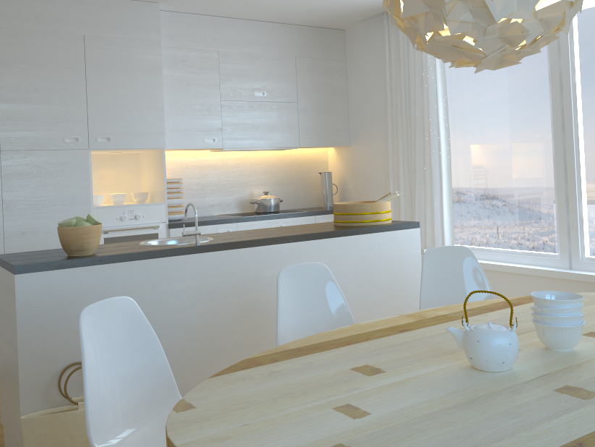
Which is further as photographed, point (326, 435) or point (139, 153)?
point (139, 153)

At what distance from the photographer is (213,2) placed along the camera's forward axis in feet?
16.4

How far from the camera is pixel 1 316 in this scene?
319 cm

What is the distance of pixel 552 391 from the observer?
159 cm

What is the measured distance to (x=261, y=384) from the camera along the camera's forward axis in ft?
5.77

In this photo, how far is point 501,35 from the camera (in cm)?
181

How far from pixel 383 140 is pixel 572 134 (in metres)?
1.90

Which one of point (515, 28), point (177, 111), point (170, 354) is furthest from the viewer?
point (177, 111)

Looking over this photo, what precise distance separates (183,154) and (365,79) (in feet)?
6.08

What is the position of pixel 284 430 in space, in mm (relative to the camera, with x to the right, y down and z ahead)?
(-29, 449, 1443)

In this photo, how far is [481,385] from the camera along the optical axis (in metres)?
1.66

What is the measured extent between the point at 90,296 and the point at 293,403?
1.68 metres

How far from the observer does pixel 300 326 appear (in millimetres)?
2728

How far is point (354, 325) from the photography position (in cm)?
236

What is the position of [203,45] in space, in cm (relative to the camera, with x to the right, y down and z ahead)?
(-80, -153, 539)

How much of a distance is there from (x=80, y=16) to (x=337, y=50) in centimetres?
253

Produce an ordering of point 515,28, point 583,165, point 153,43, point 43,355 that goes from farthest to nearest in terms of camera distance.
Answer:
point 153,43
point 583,165
point 43,355
point 515,28

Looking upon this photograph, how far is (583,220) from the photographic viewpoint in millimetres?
4348

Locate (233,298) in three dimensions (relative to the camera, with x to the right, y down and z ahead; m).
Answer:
(-0.33, 0.39, 3.39)

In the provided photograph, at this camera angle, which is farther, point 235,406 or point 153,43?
point 153,43

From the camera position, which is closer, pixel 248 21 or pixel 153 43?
pixel 153 43

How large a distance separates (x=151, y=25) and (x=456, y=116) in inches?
101

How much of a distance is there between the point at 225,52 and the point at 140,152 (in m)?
1.15
